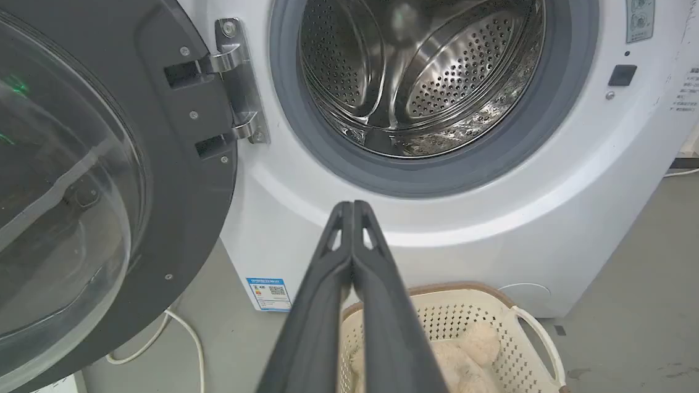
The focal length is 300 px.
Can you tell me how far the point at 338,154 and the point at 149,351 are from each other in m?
0.582

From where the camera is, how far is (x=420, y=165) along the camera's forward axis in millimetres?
456

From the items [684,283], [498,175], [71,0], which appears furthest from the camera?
[684,283]

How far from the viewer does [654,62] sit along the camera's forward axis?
27.7 centimetres

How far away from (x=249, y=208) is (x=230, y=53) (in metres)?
0.213

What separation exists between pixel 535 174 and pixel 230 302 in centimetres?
65.1

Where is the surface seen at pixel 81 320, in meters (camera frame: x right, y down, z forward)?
(-0.224, 0.104, 0.250)

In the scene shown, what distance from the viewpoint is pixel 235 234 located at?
480 millimetres

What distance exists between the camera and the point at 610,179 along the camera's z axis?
349mm

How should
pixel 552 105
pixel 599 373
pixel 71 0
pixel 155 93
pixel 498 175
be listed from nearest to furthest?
pixel 71 0 → pixel 155 93 → pixel 552 105 → pixel 498 175 → pixel 599 373

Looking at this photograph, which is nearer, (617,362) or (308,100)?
(308,100)

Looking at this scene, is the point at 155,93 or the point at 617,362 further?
the point at 617,362

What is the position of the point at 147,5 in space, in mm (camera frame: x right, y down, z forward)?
(-160, -151, 232)

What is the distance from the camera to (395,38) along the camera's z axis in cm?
61.4

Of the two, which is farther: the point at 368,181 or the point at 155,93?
the point at 368,181

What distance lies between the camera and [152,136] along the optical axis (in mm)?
278

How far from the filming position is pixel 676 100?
28.2cm

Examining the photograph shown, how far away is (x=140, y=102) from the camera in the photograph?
259mm

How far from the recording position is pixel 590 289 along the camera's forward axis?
0.621 m

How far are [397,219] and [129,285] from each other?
338 mm

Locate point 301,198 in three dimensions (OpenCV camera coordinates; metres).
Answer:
(-0.071, 0.004, 0.441)

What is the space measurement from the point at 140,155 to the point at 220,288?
515mm

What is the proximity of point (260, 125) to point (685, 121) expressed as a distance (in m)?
0.484
